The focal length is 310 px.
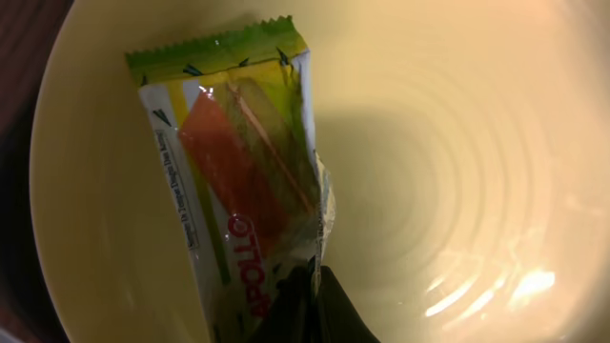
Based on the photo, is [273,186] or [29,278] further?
[29,278]

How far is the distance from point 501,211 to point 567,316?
38mm

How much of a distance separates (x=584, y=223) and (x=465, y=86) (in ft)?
0.179

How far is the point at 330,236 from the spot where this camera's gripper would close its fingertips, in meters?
0.016

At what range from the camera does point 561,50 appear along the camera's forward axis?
0.088m

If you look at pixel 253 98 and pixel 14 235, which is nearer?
pixel 253 98

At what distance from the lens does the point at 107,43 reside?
0.288 feet

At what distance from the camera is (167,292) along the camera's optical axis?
99mm

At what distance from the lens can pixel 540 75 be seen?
9.0 centimetres

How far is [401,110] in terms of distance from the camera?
9.5cm

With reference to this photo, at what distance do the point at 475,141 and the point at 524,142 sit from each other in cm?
1.4

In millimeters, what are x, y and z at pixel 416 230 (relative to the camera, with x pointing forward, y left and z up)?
(97, -34, -18)

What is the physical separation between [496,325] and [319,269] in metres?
0.061

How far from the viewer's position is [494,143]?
93 mm

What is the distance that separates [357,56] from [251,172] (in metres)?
0.048

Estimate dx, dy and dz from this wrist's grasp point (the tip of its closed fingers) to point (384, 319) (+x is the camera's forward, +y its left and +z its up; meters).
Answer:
(0.005, -0.026, -0.014)

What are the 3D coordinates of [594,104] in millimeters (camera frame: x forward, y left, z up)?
(89, -83, 20)

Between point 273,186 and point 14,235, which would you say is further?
point 14,235

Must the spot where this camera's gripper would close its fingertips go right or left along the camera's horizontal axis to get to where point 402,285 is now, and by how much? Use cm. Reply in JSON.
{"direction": "right", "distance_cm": 3.1}

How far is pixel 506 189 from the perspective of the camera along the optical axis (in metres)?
0.094

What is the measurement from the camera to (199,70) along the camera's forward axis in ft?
0.276

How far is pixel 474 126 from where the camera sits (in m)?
0.093

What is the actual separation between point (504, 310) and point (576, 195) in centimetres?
4.1

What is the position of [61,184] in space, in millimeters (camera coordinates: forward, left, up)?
(87, 70, -3)
